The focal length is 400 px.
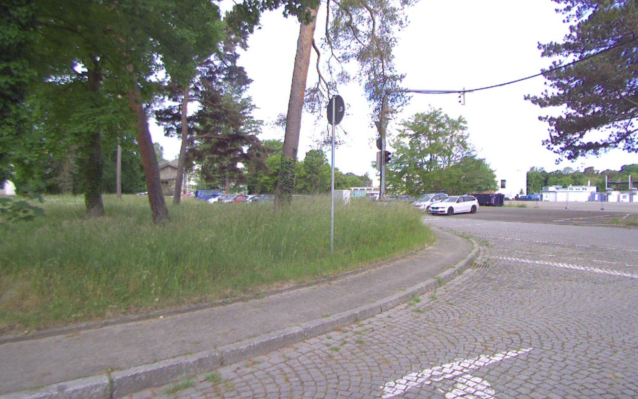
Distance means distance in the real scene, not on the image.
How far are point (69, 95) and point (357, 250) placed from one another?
1429cm

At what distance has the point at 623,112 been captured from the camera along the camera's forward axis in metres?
27.6

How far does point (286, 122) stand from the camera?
1430 cm

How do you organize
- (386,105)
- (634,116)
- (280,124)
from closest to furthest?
(386,105), (280,124), (634,116)

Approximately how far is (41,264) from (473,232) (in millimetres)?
14808

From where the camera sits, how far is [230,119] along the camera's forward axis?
27655 millimetres

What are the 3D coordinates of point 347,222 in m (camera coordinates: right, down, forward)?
(0.72, 0.54, 9.94)

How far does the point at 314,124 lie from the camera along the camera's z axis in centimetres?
1643

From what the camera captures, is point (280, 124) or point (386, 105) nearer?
point (386, 105)

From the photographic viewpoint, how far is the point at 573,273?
7.78 metres

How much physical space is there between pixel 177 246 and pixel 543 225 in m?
17.8

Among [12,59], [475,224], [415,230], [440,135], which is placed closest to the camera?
[12,59]

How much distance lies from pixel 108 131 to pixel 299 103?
7.33 meters

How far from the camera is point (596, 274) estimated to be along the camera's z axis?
25.1 feet

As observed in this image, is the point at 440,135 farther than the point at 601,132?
Yes

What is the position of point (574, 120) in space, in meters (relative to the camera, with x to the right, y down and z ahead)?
(15.06, -4.47, 23.56)

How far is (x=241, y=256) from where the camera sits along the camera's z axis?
7.06 m

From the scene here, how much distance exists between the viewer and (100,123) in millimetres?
13965

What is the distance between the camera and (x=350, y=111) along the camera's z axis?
1671 centimetres

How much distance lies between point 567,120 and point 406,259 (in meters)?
20.6

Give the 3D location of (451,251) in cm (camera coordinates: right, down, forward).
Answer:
(335, 127, 1024)

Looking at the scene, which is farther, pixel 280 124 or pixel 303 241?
pixel 280 124

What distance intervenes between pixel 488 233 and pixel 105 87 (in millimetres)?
13705
